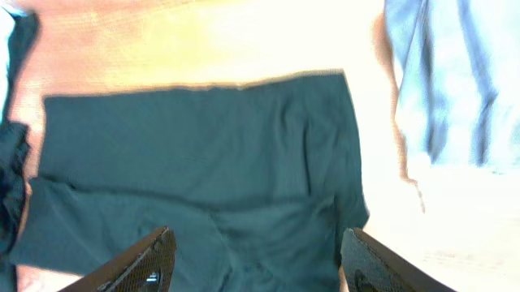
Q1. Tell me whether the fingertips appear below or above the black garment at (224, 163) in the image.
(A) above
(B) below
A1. B

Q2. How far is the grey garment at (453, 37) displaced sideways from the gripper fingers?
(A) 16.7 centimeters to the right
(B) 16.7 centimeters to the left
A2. A

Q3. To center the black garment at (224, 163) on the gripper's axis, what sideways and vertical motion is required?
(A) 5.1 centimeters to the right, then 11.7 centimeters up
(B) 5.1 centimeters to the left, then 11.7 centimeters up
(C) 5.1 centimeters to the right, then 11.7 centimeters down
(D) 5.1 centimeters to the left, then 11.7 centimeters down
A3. D

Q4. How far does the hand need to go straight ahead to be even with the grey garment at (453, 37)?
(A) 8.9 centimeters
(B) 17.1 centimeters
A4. B

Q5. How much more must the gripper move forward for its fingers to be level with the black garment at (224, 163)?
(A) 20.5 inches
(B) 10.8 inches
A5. B

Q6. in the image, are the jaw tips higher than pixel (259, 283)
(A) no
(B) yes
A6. B

